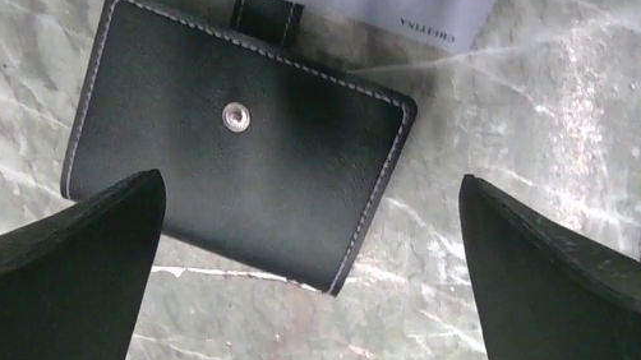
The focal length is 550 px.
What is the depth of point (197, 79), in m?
0.18
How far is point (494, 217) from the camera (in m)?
0.12
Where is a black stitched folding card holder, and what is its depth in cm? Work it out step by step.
Position in the image: (268, 135)
Endpoints: (84, 88), (379, 198)
Apparent span = √((379 − 84)² + (198 − 88)²) = 315 px
Real span ≈ 10.4 cm
Depth = focal length × real span ÷ apparent span = 550 × 10.4 ÷ 315 = 18.2 cm
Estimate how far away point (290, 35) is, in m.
0.18
